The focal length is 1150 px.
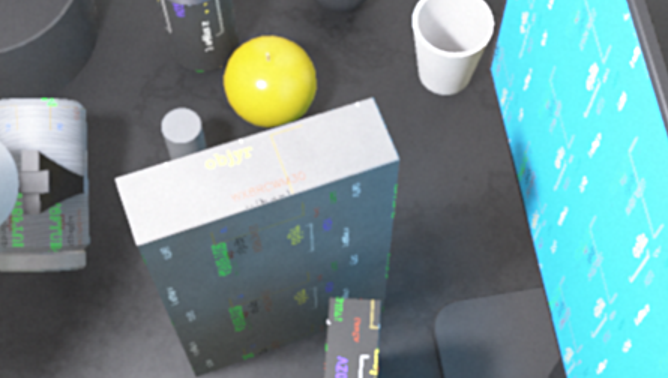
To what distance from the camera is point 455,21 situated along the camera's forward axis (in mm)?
1082

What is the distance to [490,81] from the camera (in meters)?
1.109

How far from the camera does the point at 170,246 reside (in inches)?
28.69

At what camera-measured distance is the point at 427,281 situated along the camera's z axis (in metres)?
1.025

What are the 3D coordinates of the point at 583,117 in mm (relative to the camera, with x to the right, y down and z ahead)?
(159, -46, 725)

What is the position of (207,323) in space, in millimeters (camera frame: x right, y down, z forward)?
(-95, 102, 879)

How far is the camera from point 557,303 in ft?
2.834

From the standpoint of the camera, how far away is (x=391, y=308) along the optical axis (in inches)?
39.94

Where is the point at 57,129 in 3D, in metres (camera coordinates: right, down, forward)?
(-0.220, -0.047, 0.939)

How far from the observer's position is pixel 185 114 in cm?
100.7

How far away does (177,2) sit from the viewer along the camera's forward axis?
1.006 metres

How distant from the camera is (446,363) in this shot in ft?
3.224
